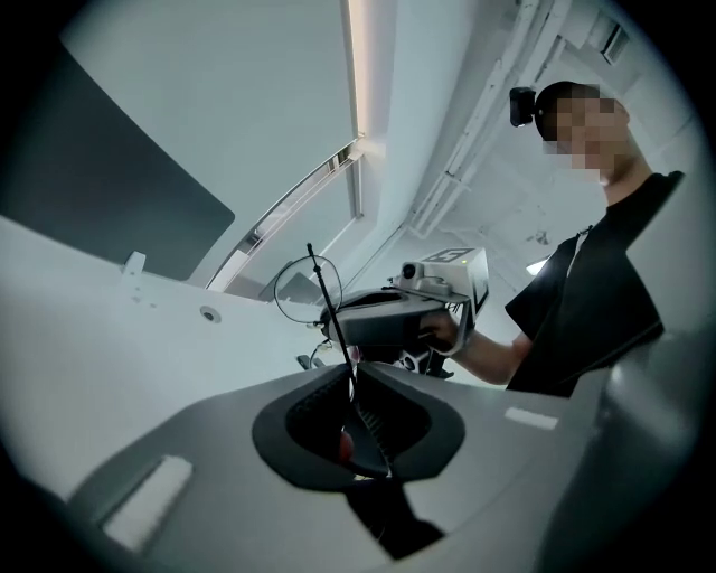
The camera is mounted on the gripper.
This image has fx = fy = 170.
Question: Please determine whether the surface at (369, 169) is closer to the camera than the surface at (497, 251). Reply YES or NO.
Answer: YES

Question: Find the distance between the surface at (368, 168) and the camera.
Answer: 1038 mm

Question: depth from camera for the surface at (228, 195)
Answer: 502 mm

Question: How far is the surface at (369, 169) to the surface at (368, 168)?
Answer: 11 mm

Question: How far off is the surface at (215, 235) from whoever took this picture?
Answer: 363 mm

